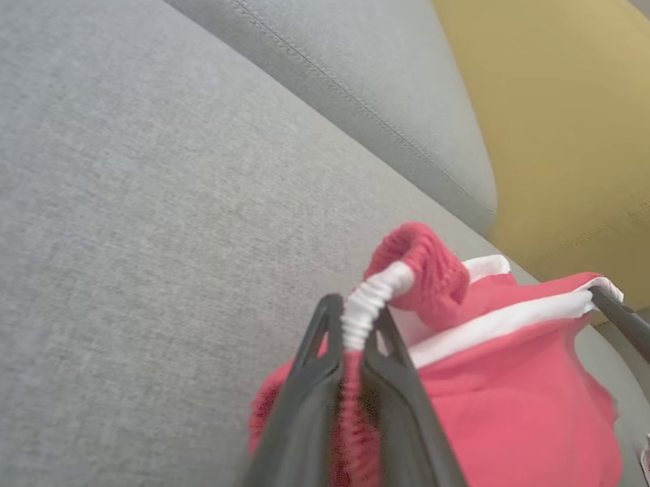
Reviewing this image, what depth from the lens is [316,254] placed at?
0.192 m

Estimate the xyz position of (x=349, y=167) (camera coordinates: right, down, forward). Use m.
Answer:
(0.017, -0.052, 0.273)

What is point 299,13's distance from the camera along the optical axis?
0.425 metres

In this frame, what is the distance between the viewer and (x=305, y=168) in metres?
0.231

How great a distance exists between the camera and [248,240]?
0.554 feet

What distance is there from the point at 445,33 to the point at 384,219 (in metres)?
1.047

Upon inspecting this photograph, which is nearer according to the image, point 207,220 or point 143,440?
point 143,440

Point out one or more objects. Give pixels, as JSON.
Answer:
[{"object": "waistband", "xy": [415, 266]}]

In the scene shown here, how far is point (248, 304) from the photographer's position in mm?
151

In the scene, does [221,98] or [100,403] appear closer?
[100,403]

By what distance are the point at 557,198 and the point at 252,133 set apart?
560mm

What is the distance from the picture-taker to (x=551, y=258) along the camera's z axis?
0.599 metres

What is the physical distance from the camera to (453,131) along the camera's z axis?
56.1 centimetres

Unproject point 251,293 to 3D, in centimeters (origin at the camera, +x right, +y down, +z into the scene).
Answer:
(-2.8, 2.0, 15.5)

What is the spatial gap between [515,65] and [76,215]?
35.89 inches

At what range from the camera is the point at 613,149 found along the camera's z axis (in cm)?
56.9

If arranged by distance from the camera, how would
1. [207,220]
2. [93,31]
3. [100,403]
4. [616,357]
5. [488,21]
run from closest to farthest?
[100,403], [207,220], [93,31], [616,357], [488,21]
